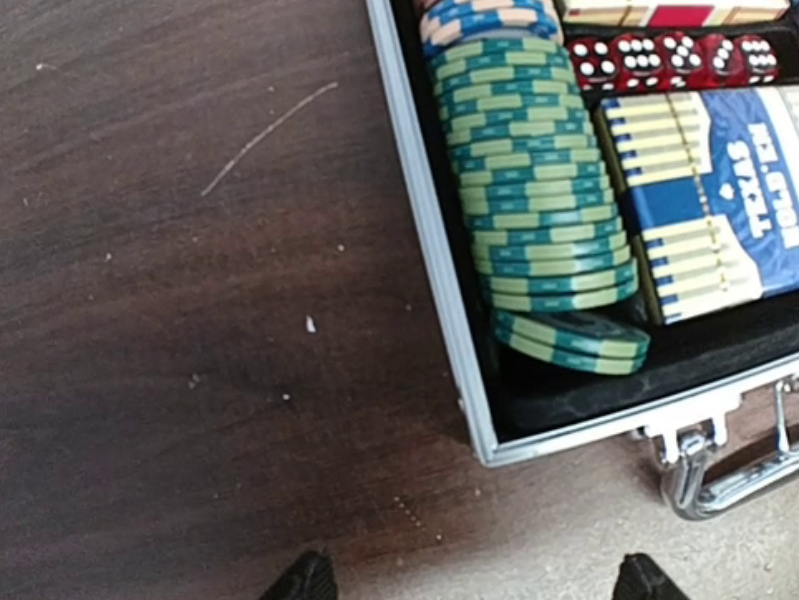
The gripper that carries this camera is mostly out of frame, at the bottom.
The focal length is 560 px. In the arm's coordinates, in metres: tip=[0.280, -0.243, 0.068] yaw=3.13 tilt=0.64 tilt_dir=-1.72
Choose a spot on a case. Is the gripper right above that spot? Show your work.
Case: at (421, 214)
Going straight down, the gripper lands at: (451, 522)
Offset right in the picture ≈ -0.010 m
Offset up in the picture ≈ 0.078 m
Picture right, in the arm's axes = (cos(yaw), sin(yaw)) = (cos(3.13), sin(3.13)) = (-1.000, 0.012)
Picture up, in the arm's axes = (-sin(yaw), cos(yaw)) = (-0.012, -1.000)
Move = offset right × picture right + offset up × picture up = -0.010 × (-1.000, 0.012) + 0.078 × (-0.012, -1.000) = (0.009, -0.078) m
Goal = tip + move = (0.280, -0.243) + (0.009, -0.078) = (0.289, -0.321) m
Length of the move = √(0.009² + (-0.078)²) = 0.079 m
Lined up (within 0.02 m)? 0.079 ≥ 0.02, so no
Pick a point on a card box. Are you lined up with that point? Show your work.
Card box: at (746, 196)
Going straight down, the gripper lands at: (451, 522)
Offset right in the picture ≈ 0.083 m
Offset up in the picture ≈ 0.092 m
Picture right, in the arm's axes = (cos(yaw), sin(yaw)) = (cos(3.13), sin(3.13)) = (-1.000, 0.012)
Picture up, in the arm's axes = (-sin(yaw), cos(yaw)) = (-0.012, -1.000)
Move = offset right × picture right + offset up × picture up = 0.083 × (-1.000, 0.012) + 0.092 × (-0.012, -1.000) = (-0.084, -0.091) m
Goal = tip + move = (0.280, -0.243) + (-0.084, -0.091) = (0.196, -0.334) m
Length of the move = √((-0.084)² + (-0.091)²) = 0.124 m
Lined up (within 0.02 m)? 0.124 ≥ 0.02, so no
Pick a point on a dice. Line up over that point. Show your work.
Dice: at (673, 60)
Going straight down, the gripper lands at: (451, 522)
Offset right in the picture ≈ 0.067 m
Offset up in the picture ≈ 0.140 m
Picture right, in the arm's axes = (cos(yaw), sin(yaw)) = (cos(3.13), sin(3.13)) = (-1.000, 0.012)
Picture up, in the arm's axes = (-sin(yaw), cos(yaw)) = (-0.012, -1.000)
Move = offset right × picture right + offset up × picture up = 0.067 × (-1.000, 0.012) + 0.140 × (-0.012, -1.000) = (-0.069, -0.139) m
Goal = tip + move = (0.280, -0.243) + (-0.069, -0.139) = (0.211, -0.382) m
Length of the move = √((-0.069)² + (-0.139)²) = 0.155 m
Already lined up (within 0.02 m)? 0.155 ≥ 0.02, so no
